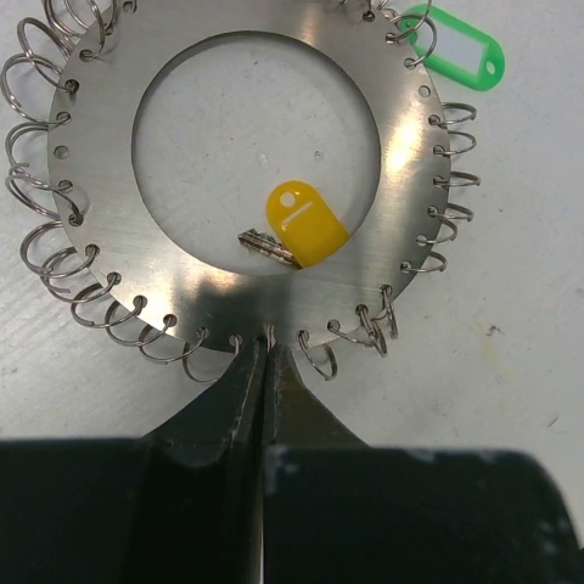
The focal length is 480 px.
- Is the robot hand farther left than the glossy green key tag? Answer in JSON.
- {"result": true}
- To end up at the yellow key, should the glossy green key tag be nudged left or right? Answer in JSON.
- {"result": "left"}
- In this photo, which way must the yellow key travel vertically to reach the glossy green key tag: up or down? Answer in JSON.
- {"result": "up"}
